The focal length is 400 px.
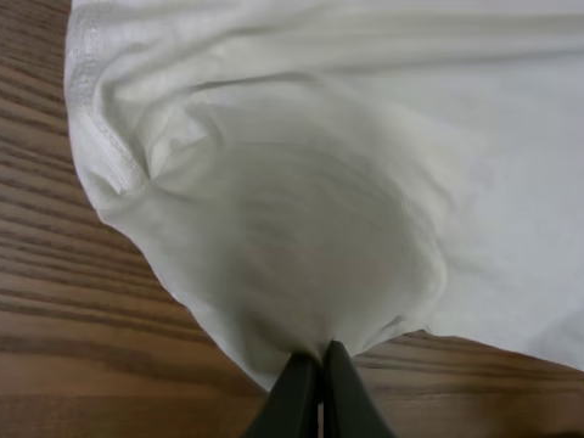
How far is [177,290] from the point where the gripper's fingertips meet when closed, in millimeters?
114

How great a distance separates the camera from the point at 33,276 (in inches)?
6.95

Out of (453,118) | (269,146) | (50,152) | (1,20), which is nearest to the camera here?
(1,20)

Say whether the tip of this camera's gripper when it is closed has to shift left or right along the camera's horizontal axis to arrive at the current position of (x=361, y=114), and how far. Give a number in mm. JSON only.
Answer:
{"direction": "right", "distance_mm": 28}

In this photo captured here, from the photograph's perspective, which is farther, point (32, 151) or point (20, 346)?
point (20, 346)

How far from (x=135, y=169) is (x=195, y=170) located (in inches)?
0.95

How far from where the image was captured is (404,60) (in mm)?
188

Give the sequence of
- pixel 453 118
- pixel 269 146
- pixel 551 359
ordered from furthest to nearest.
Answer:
pixel 551 359 → pixel 453 118 → pixel 269 146

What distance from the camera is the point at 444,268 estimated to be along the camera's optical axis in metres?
0.258

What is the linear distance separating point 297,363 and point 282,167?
124mm

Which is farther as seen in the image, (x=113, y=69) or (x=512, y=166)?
(x=512, y=166)

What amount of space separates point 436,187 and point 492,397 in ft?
0.823

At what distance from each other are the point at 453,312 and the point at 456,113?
149 mm

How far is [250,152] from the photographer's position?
18.3cm

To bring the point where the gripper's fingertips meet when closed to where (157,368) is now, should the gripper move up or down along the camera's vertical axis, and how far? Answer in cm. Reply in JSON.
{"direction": "down", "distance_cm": 4.6}

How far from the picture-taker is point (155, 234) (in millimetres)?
179

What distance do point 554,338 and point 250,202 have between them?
1.088 ft

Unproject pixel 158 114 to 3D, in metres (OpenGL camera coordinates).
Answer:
(-0.054, 0.042, -0.165)

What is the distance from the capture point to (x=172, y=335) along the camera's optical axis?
0.212 m

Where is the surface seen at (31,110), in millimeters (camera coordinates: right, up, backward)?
(-95, 40, -151)

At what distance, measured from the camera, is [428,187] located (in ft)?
0.741

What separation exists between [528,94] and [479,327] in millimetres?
180

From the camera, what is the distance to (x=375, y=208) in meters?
0.219

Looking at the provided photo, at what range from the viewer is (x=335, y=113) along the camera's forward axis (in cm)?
18.7

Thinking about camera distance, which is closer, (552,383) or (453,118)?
(453,118)

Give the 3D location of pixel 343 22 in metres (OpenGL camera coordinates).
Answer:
(0.023, 0.086, -0.170)

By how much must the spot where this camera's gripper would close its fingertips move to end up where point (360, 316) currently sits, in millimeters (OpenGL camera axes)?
(37, -29, -155)
